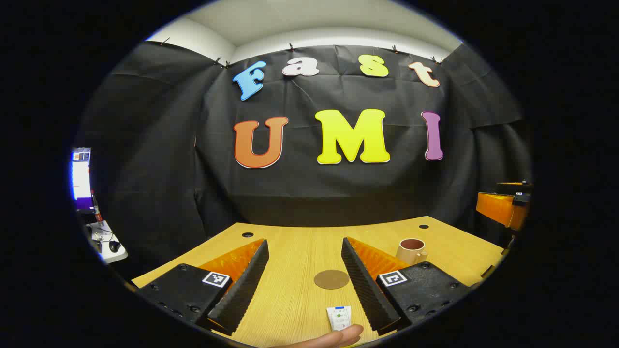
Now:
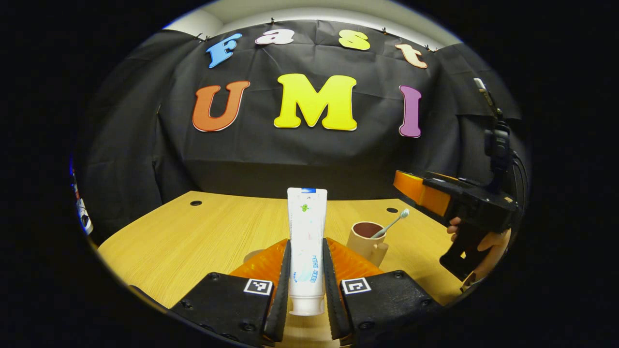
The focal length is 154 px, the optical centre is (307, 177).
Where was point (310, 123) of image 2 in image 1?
[350, 159]
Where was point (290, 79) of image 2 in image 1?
[326, 116]
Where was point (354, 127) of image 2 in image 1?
[388, 159]
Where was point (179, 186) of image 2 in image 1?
[224, 218]
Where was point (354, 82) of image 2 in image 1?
[383, 114]
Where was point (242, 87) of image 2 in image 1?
[281, 124]
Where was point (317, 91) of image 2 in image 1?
[352, 126]
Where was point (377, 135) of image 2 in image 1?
[408, 163]
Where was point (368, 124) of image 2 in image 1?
[399, 154]
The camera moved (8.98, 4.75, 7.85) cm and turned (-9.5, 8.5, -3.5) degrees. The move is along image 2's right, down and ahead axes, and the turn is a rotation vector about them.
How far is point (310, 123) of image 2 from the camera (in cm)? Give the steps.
In image 1: (350, 159)
Lens distortion: too large to triangulate
Depth ≈ 60.1 cm
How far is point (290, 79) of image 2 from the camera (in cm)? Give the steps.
In image 1: (326, 116)
Lens distortion: too large to triangulate
Depth ≈ 54.4 cm
